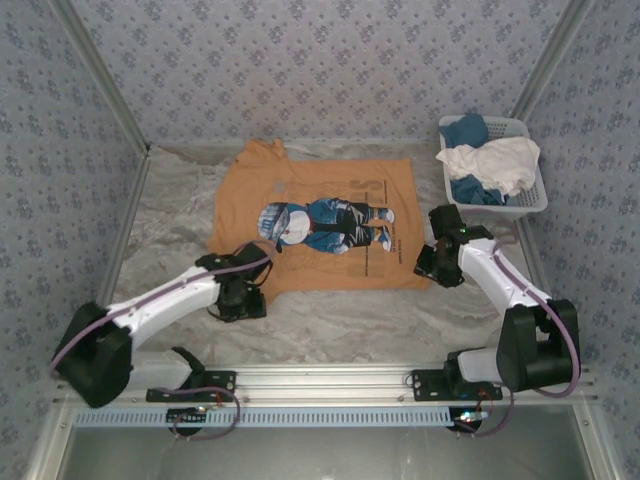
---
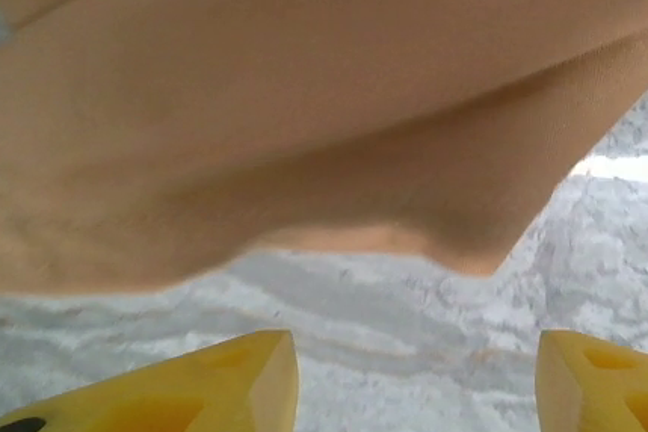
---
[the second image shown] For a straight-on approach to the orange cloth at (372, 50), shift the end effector 0.3 inches to the left and 1.6 inches up.
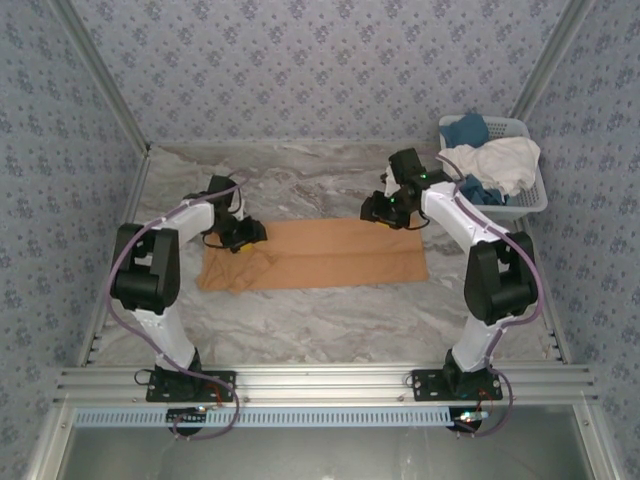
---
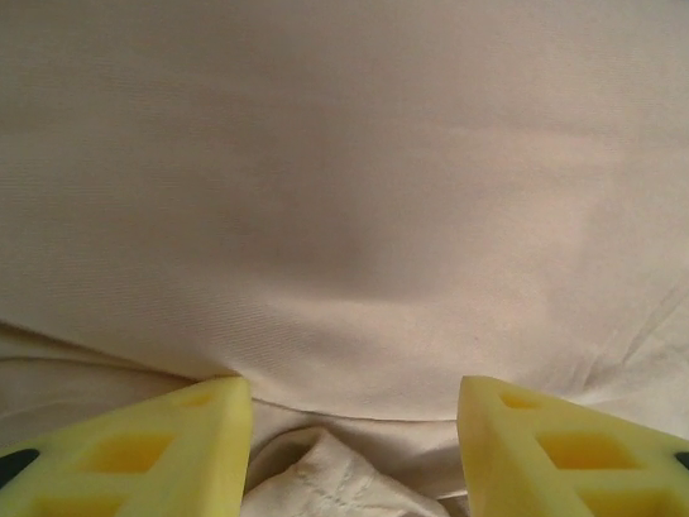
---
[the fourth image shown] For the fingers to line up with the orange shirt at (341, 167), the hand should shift 0.1 inches to the left.
